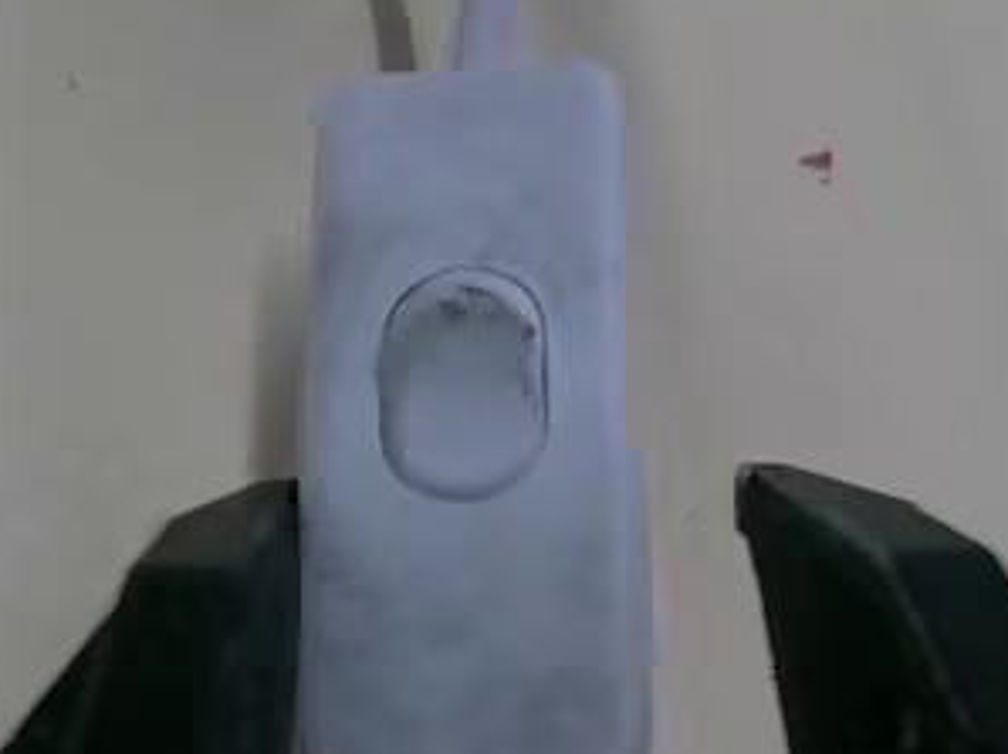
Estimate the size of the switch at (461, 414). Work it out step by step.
Actual size ≈ 1.7 cm
Edges: (461, 272), (461, 498)
Apparent size = 498 - 272 = 226 px
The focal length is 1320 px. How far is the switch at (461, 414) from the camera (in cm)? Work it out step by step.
Depth = focal length · actual size / apparent size = 1320 · 1.7 / 226 = 9.9 cm
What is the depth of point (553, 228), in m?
0.099
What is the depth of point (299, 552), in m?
0.096
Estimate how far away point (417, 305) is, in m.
0.099
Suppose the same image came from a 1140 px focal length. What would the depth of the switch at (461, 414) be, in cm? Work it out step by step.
Depth = focal length · actual size / apparent size = 1140 · 1.7 / 226 = 8.6 cm
